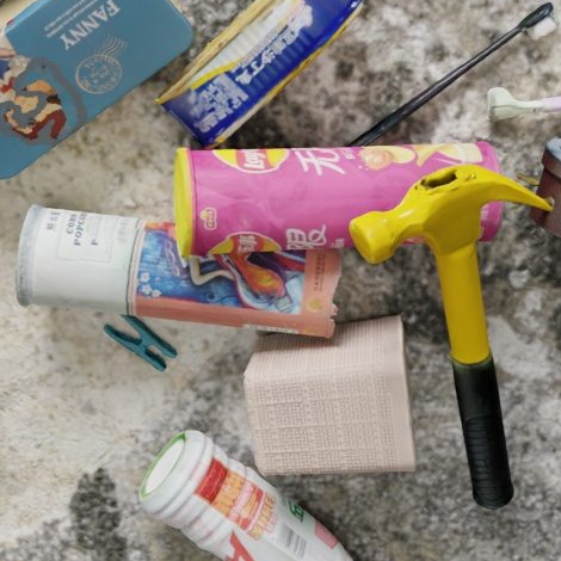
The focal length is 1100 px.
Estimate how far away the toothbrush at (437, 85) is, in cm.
75.6
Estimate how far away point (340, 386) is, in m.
0.731
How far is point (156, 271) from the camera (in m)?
0.721
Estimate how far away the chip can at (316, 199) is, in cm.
72.4
